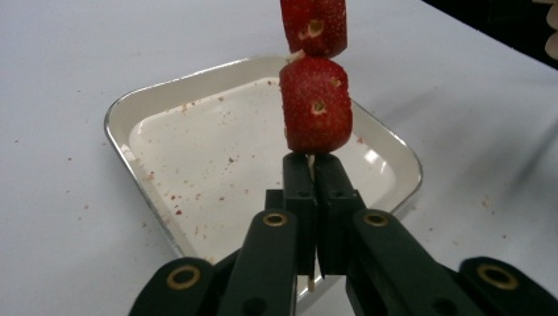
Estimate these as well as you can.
Operator: Determine if the red cored fruit seen at [312, 77] sits right or left of the white tray seen at [194, 128] in the picture.
Robot: Right.
Operator: Looking at this image, is the red cored fruit seen at [312, 77] narrow enough for a gripper whose fingers open to 1 cm? (Y/N)
Robot: N.
Operator: Look at the red cored fruit seen at [312, 77]. Is the white tray seen at [194, 128] closer to the camera than that, or farther?
Robot: Farther.
